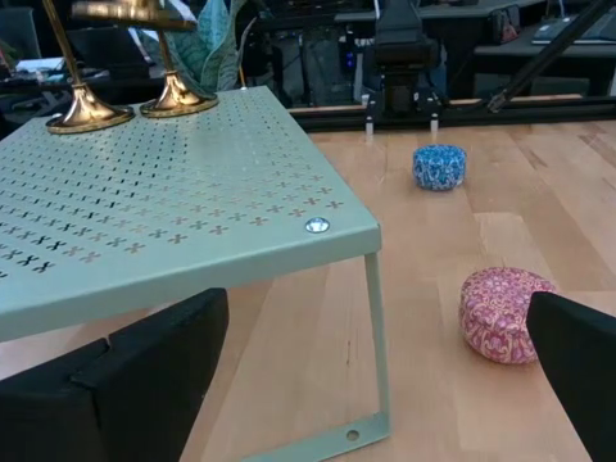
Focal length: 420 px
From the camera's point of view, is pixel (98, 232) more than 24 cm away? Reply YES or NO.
NO.

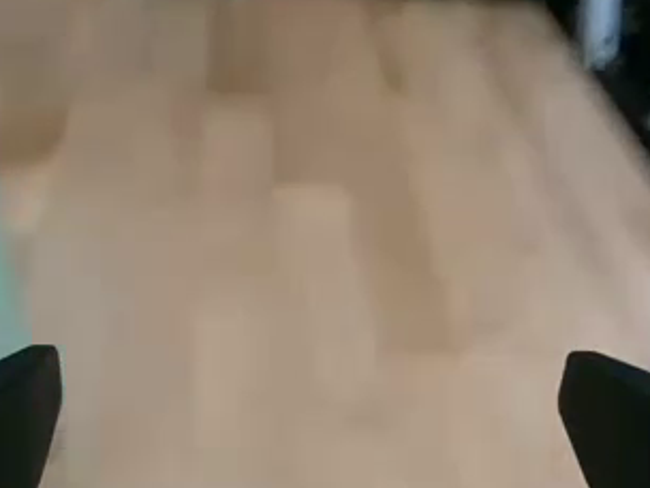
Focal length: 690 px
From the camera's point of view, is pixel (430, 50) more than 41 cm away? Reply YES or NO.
YES.

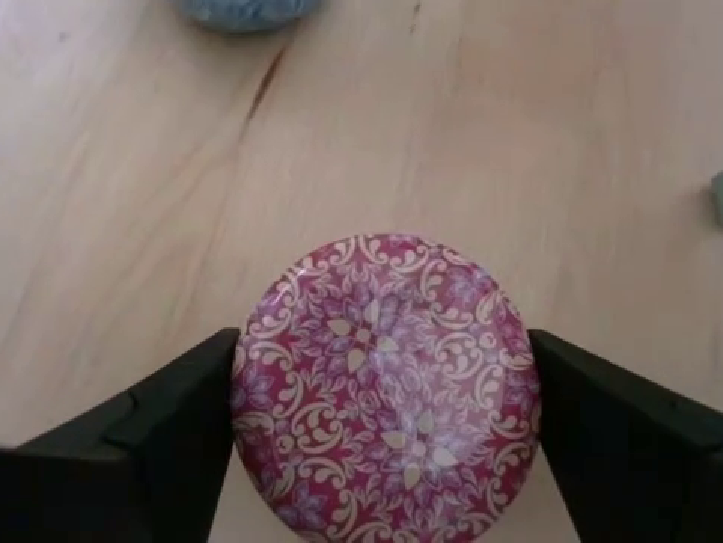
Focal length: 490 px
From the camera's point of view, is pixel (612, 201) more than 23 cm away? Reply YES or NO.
NO.

